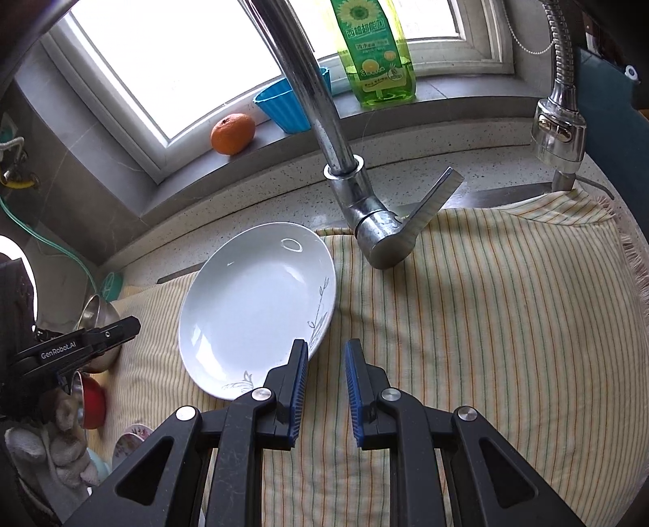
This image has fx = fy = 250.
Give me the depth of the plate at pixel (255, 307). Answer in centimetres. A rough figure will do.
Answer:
25 cm
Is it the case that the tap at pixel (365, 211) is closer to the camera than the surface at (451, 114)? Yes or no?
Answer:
yes
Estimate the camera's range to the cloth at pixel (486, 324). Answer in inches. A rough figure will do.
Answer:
6 in
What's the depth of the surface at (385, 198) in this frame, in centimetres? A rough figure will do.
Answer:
30 cm
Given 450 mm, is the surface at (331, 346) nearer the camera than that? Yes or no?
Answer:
yes
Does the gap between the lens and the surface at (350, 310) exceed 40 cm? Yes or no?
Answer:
no
